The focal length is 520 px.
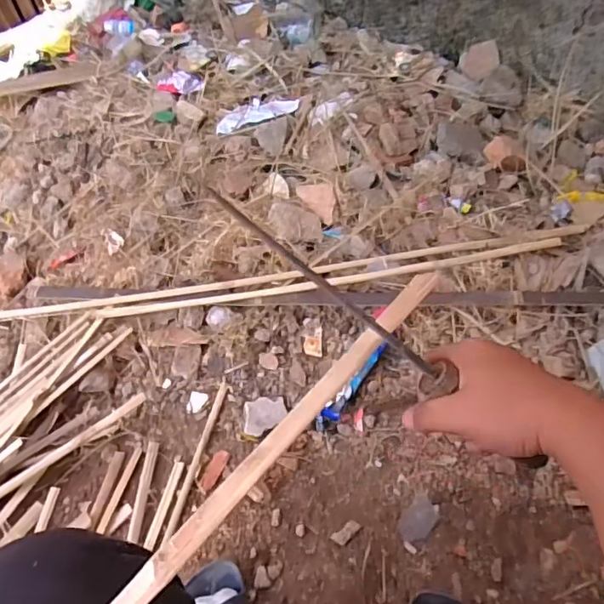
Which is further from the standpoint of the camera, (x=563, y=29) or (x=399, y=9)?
(x=399, y=9)

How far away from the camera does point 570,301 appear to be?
0.840 metres

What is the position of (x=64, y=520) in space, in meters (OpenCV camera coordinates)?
(-0.350, 0.321, 0.770)

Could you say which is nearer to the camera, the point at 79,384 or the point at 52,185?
the point at 79,384

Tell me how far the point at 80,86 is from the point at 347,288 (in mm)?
841

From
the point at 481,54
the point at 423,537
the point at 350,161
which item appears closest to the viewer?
the point at 423,537

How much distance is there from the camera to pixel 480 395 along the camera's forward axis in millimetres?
362

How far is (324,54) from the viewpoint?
125.6 centimetres

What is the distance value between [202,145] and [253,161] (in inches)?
5.30

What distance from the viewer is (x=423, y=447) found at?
2.615ft

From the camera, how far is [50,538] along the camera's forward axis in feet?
1.156

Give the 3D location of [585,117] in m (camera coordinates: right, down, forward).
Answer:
(0.600, -0.389, 1.106)

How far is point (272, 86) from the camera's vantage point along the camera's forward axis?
1.243 m

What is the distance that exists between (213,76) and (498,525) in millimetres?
1115

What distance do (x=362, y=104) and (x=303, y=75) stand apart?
0.690ft

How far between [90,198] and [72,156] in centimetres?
14.3

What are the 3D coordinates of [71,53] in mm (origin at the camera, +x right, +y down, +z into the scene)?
(-577, -624, 1313)

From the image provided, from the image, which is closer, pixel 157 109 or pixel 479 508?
pixel 479 508

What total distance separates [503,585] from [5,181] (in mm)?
1158

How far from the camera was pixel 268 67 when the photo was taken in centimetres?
126.0

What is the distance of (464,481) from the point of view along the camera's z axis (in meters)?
0.776

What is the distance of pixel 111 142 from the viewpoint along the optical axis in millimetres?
1151

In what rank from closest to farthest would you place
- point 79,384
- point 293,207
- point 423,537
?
point 423,537 < point 79,384 < point 293,207
